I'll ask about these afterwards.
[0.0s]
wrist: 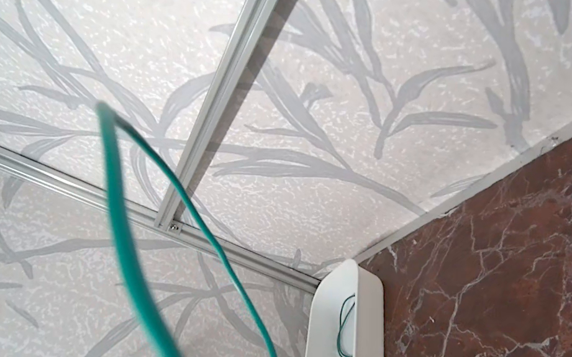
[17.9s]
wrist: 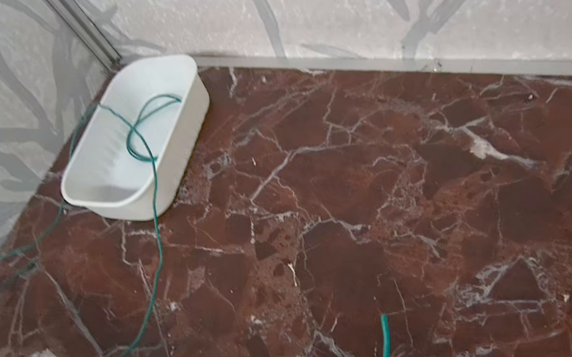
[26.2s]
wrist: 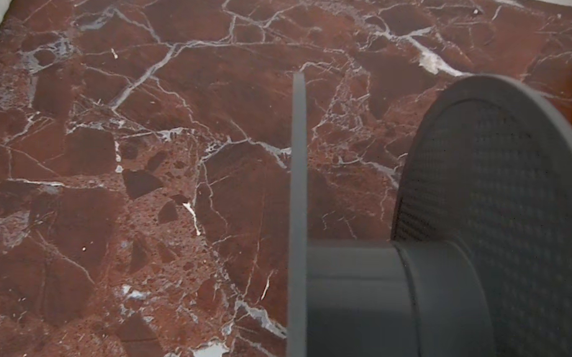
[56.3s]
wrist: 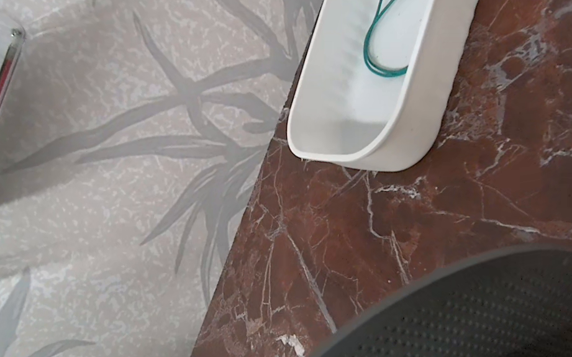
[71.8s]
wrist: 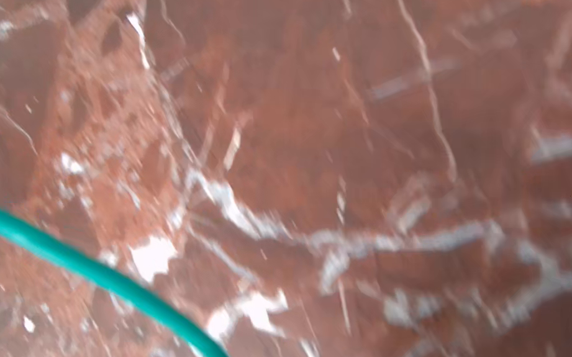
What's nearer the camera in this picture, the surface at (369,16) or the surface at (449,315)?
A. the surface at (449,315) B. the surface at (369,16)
A.
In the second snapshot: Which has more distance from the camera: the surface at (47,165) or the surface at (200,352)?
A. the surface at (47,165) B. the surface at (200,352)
A.
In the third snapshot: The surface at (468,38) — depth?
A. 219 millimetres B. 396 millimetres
B.
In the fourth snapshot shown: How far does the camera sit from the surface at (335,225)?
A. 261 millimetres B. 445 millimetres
B.
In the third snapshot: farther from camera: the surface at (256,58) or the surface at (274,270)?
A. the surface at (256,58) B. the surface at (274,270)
A.
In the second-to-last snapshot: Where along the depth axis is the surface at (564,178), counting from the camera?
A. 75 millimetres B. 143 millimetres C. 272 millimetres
C.
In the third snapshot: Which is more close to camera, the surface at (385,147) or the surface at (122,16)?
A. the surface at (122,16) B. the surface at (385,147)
B.
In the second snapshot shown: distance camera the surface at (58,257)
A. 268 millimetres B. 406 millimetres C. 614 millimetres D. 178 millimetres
C.
